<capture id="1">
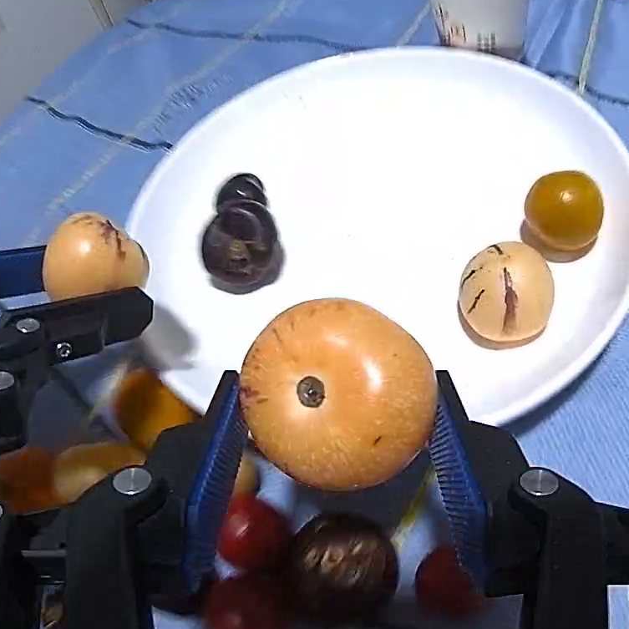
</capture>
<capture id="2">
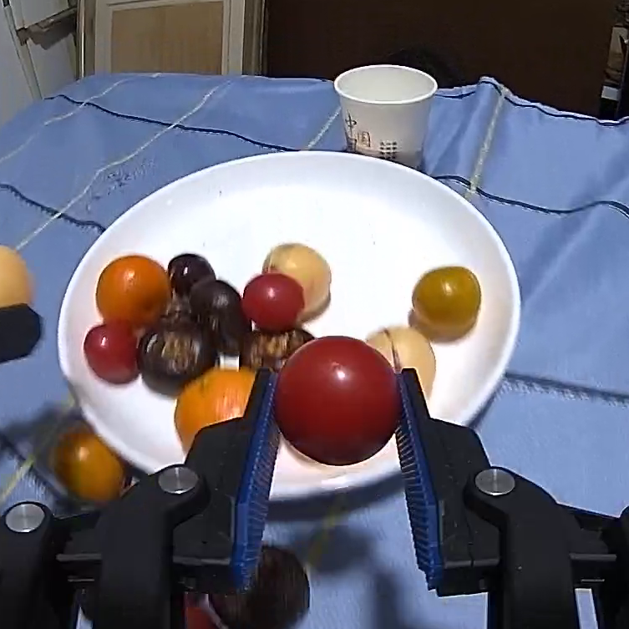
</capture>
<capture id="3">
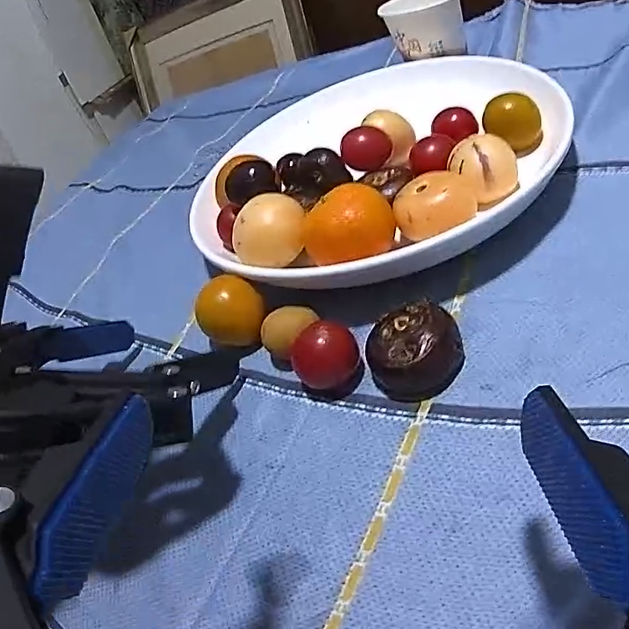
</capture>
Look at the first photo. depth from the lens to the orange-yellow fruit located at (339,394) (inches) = 4
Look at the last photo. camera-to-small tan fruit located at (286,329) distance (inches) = 9
